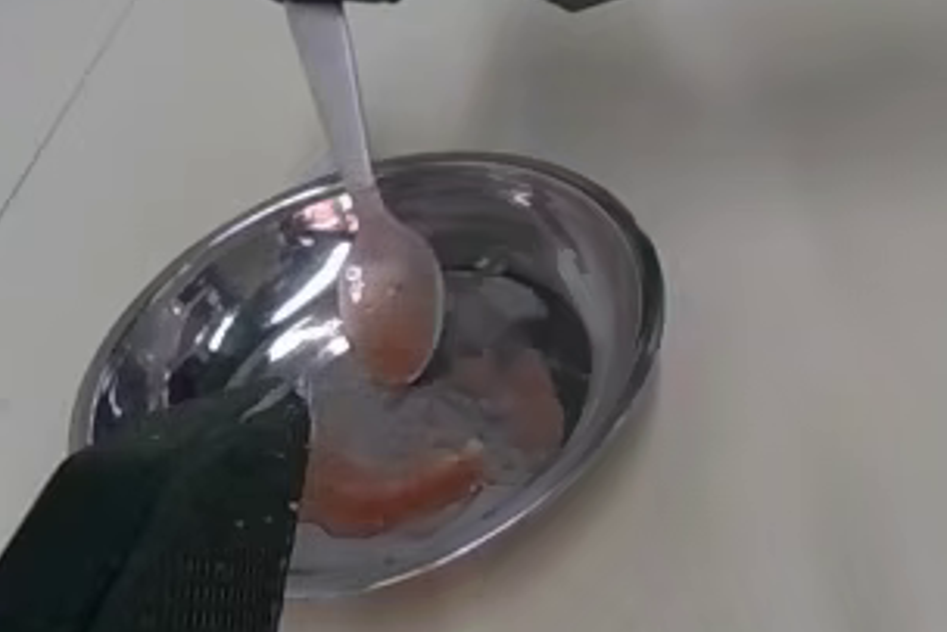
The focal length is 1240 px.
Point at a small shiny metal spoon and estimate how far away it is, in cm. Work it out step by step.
Location: (394, 284)
Endpoints: (341, 8), (406, 385)
Apparent size = sqrt((406 - 341)^2 + (385 - 8)^2) = 383 px
Actual size: about 9.6 cm
Distance = focal length * actual size / apparent size = 1240 * 9.6 / 383 = 31.1 cm
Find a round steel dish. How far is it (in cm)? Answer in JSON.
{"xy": [241, 312], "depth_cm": 31.5}
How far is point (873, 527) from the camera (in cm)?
24.6
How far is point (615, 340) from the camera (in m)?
0.284
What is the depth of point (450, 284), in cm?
32.0
